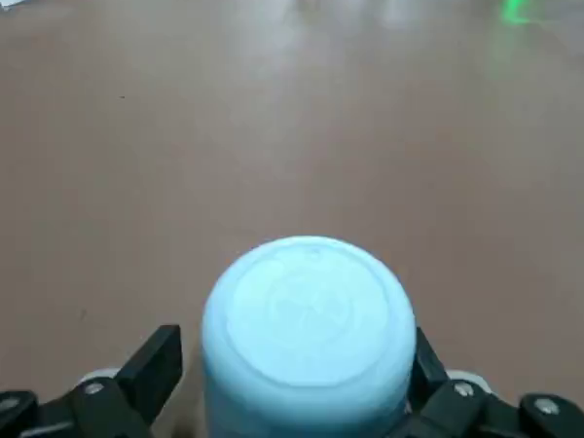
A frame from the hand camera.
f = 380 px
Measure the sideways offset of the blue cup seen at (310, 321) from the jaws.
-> 0.9 centimetres right
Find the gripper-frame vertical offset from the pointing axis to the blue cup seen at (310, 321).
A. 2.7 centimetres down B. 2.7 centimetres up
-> B
